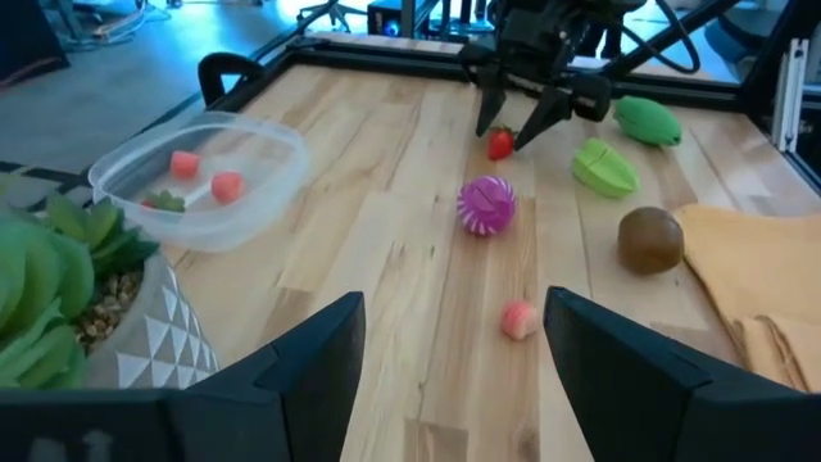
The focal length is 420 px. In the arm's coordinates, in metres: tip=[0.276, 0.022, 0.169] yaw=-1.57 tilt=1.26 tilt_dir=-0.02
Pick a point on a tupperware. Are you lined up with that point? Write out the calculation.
Tupperware: at (244, 145)
Spot straight below the gripper: below the picture
Error right in the picture ≈ -0.199 m
Error up in the picture ≈ 0.359 m
Picture right, in the arm's axes = (cos(yaw), sin(yaw)) = (cos(-1.57), sin(-1.57)) = (0.001, -1.000)
Picture up, in the arm's axes = (-sin(yaw), cos(yaw)) = (1.000, 0.001)
Move = error right × picture right + error up × picture up = -0.199 × (0.001, -1.000) + 0.359 × (1.000, 0.001) = (0.359, 0.199) m
New position = tip + move = (0.276, 0.022) + (0.359, 0.199) = (0.635, 0.221) m
Length of the move = √(0.359² + 0.199²) = 0.410 m
Lined up (within 0.02 m)? 0.410 ≥ 0.02, so no
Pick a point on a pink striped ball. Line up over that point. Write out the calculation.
Pink striped ball: at (485, 200)
Spot straight below the gripper: below the picture
Error right in the picture ≈ 0.059 m
Error up in the picture ≈ 0.240 m
Picture right, in the arm's axes = (cos(yaw), sin(yaw)) = (cos(-1.57), sin(-1.57)) = (0.001, -1.000)
Picture up, in the arm's axes = (-sin(yaw), cos(yaw)) = (1.000, 0.001)
Move = error right × picture right + error up × picture up = 0.059 × (0.001, -1.000) + 0.240 × (1.000, 0.001) = (0.240, -0.059) m
New position = tip + move = (0.276, 0.022) + (0.240, -0.059) = (0.516, -0.037) m
Length of the move = √(0.240² + (-0.059)²) = 0.247 m
Lined up already (within 0.02 m)? 0.247 ≥ 0.02, so no
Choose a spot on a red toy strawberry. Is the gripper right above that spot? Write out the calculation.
Red toy strawberry: at (503, 136)
Spot straight below the gripper: below the picture
Error right in the picture ≈ 0.100 m
Error up in the picture ≈ 0.388 m
Picture right, in the arm's axes = (cos(yaw), sin(yaw)) = (cos(-1.57), sin(-1.57)) = (0.001, -1.000)
Picture up, in the arm's axes = (-sin(yaw), cos(yaw)) = (1.000, 0.001)
Move = error right × picture right + error up × picture up = 0.100 × (0.001, -1.000) + 0.388 × (1.000, 0.001) = (0.388, -0.100) m
New position = tip + move = (0.276, 0.022) + (0.388, -0.100) = (0.664, -0.078) m
Length of the move = √(0.388² + (-0.100)²) = 0.401 m
Lined up (within 0.02 m)? 0.401 ≥ 0.02, so no
